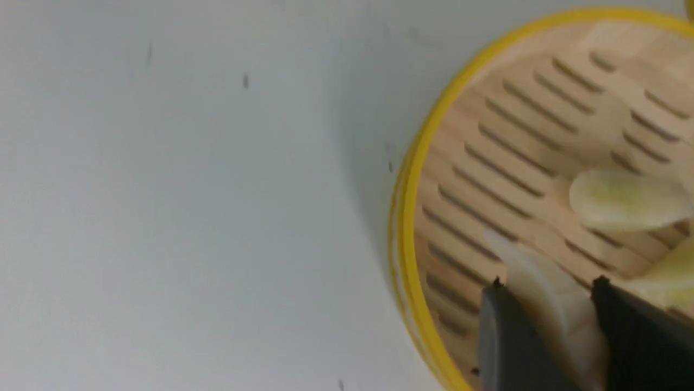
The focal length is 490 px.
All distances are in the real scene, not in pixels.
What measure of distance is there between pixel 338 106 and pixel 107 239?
0.160 metres

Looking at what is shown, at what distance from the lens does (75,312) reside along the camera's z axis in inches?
11.42

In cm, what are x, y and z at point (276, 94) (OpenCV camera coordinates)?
(-4.4, -6.4, 31.3)

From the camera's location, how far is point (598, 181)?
25.9 centimetres

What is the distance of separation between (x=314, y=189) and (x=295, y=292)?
2.47 inches

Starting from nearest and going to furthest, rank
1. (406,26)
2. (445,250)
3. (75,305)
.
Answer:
(445,250) < (75,305) < (406,26)

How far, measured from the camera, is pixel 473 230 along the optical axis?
0.264m

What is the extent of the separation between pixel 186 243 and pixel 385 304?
0.124 m

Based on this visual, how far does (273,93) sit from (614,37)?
0.195m

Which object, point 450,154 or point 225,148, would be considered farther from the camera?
point 225,148

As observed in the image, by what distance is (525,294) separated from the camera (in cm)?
10.9

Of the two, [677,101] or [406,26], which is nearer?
[677,101]

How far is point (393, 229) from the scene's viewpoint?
280 millimetres

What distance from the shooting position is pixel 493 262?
26.1 centimetres

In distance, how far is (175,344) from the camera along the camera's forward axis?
0.937 ft

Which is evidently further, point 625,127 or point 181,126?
point 181,126

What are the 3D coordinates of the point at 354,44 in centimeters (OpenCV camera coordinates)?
(0.5, -9.7, 31.9)

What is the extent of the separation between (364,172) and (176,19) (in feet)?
0.514

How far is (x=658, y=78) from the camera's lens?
10.88 inches

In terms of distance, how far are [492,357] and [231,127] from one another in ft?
0.832

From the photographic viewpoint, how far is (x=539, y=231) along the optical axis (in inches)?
10.37

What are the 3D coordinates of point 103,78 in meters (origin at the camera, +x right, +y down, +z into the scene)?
(-0.153, -0.074, 0.316)

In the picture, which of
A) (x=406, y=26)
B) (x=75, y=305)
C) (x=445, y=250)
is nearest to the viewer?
(x=445, y=250)
